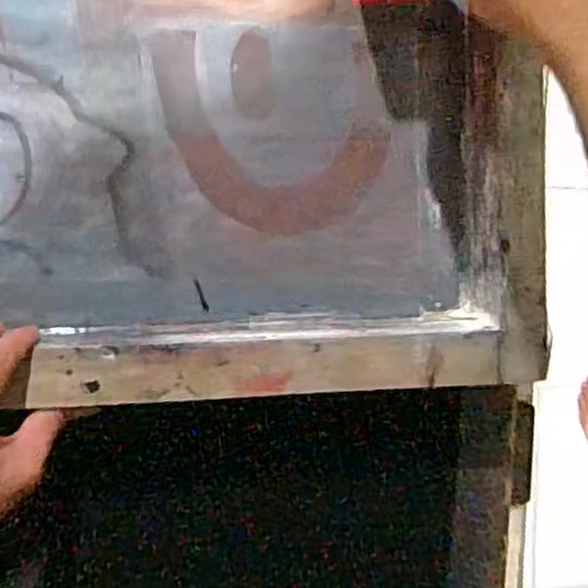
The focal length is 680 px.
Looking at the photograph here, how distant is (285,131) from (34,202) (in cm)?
18.3

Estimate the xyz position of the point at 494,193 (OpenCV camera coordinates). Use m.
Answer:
(0.140, -0.075, 0.483)

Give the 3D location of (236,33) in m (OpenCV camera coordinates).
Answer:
(-0.042, -0.188, 0.457)

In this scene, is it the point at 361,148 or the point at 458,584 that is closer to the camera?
the point at 361,148

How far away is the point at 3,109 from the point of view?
1.417ft

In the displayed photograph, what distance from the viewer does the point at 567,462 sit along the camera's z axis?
1547 mm

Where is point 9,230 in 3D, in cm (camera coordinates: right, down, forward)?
(-19.5, -4.6, 44.9)

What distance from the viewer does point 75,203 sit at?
1.505ft

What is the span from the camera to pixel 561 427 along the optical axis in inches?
60.26

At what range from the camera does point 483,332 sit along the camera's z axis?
0.487 metres

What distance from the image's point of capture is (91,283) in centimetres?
47.0

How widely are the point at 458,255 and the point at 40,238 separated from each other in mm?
302

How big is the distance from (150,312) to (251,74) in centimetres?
18.3

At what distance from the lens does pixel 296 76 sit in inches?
18.56

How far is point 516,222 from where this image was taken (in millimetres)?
484

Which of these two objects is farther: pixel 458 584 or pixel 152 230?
pixel 458 584

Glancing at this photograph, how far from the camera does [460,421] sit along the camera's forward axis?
577mm

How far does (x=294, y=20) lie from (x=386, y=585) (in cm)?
45.2

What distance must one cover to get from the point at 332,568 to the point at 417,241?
281 millimetres

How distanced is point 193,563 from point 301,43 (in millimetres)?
418
